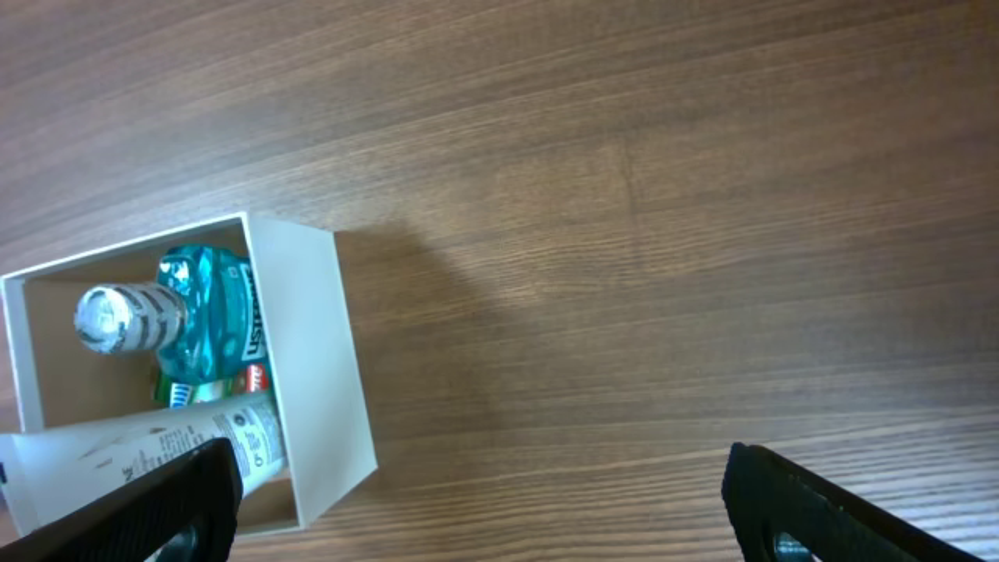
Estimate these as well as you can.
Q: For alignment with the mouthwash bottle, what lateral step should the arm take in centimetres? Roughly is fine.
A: left: 16 centimetres
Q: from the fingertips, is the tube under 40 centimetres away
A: yep
